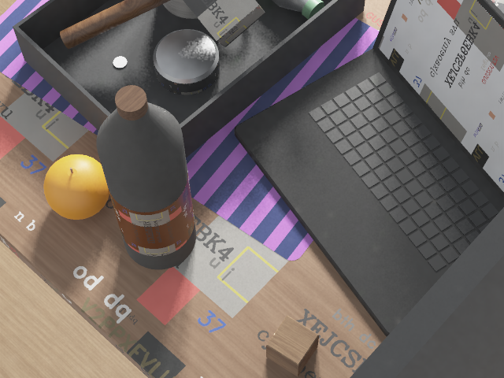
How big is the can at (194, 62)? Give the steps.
True size ≈ 8.4 cm
Opposite edges: (153, 62), (219, 62)
Apparent size = 219 − 153 = 66 px
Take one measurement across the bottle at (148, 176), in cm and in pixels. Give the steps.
True size ≈ 8.6 cm
Opposite edges: (108, 188), (186, 166)
Apparent size = √((186 − 108)² + (188 − 166)²) = 81 px
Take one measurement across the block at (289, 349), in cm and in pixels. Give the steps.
True size ≈ 5.3 cm
Opposite edges: (280, 364), (304, 326)
Apparent size = √((304 − 280)² + (364 − 326)²) = 45 px
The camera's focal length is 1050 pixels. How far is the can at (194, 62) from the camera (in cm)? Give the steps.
Depth = focal length × true size / apparent size = 1050 × 8.4 / 66 = 133.6 cm
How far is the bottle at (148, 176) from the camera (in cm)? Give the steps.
Depth = focal length × true size / apparent size = 1050 × 8.6 / 81 = 111.5 cm
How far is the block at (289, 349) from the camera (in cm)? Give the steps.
Depth = focal length × true size / apparent size = 1050 × 5.3 / 45 = 123.7 cm
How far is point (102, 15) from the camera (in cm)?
133.9
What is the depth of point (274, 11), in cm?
142.9
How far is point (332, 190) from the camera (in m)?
1.29
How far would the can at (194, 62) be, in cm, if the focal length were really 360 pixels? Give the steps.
Depth = focal length × true size / apparent size = 360 × 8.4 / 66 = 45.8 cm
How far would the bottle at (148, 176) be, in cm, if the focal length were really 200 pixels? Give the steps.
Depth = focal length × true size / apparent size = 200 × 8.6 / 81 = 21.2 cm
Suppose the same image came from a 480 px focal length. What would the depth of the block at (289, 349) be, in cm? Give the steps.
Depth = focal length × true size / apparent size = 480 × 5.3 / 45 = 56.5 cm
